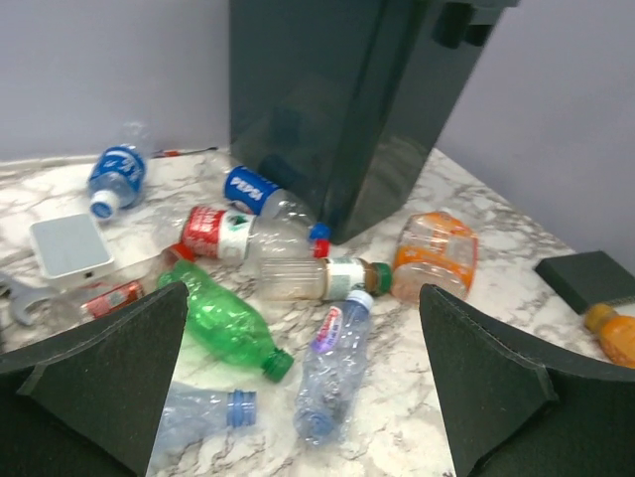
In a frame centered on the blue label at (x=248, y=189) with image x pointing right, is the x coordinate of the red label at (x=126, y=293) positive or negative?
negative
If a loop walks image rows from top to bottom, which of the blue label at (x=248, y=189) or the red label at (x=126, y=293) does it hit last?
the red label
For someone opposite the camera, to bring the orange juice bottle at (x=438, y=247) closer to the blue label at (x=248, y=189), should I say move it to your left or right?
right
Which way would a fan aimed from the red label at (x=126, y=293) at the orange juice bottle at (x=438, y=247) push the air, left or right as seen by the camera?
right
Scrolling through this picture from its upper end, which of the blue label at (x=248, y=189) or the red label at (x=126, y=293) do you come across first?
the blue label
